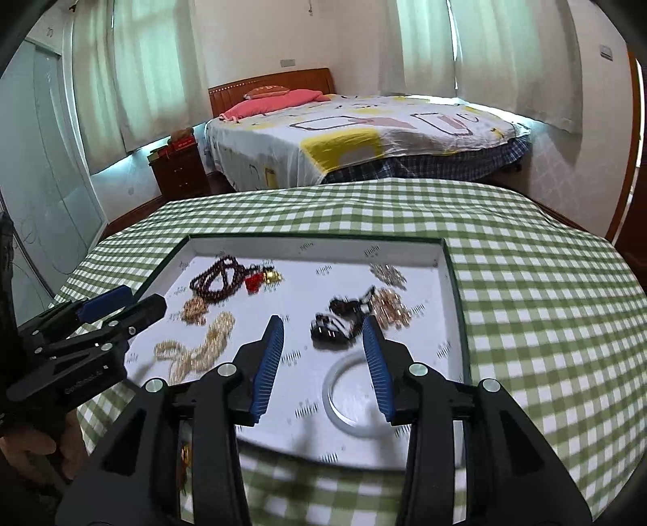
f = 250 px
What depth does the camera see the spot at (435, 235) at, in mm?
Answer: ~297 mm.
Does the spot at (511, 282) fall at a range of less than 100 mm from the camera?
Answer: No.
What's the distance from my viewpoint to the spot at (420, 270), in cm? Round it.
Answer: ~25 cm.
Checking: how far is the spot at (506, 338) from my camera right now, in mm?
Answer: ~174 mm.
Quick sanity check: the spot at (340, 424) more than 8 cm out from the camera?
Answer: Yes.
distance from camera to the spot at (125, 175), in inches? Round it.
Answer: ~69 in.
